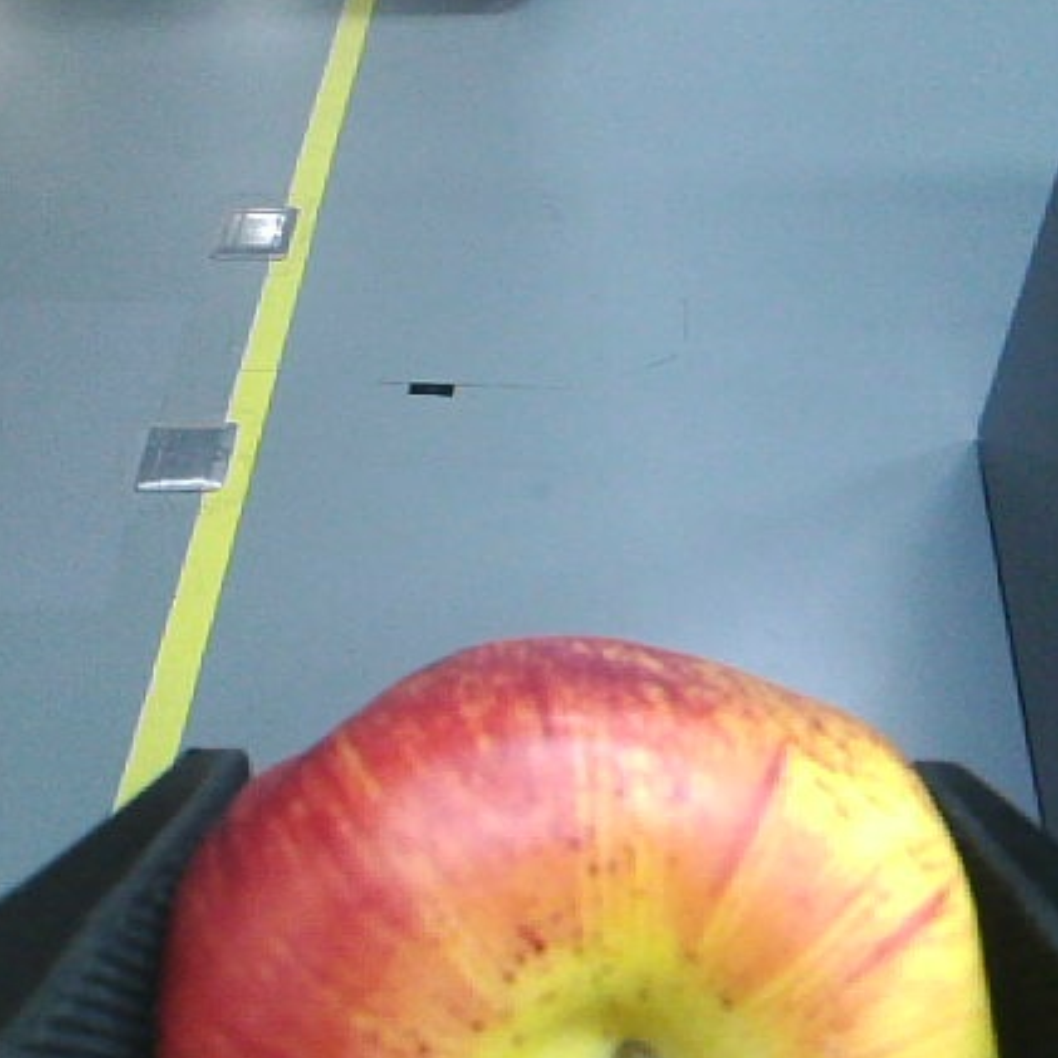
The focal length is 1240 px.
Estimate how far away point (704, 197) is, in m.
1.912
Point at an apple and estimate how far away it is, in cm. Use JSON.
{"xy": [596, 908], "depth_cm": 9.8}
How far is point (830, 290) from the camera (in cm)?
177.5
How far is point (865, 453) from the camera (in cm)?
159.9
